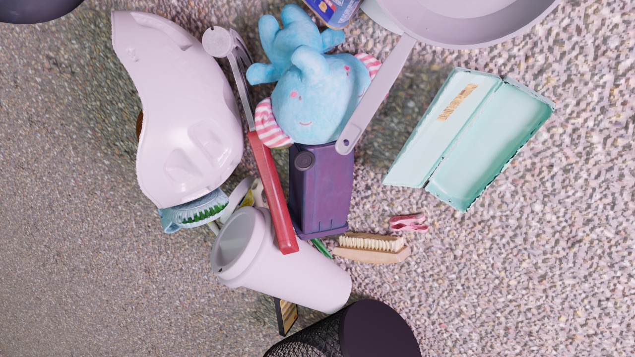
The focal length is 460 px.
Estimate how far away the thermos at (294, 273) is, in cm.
73.8
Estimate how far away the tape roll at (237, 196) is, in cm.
77.3
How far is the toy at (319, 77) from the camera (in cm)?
55.8
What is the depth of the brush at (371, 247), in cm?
71.9
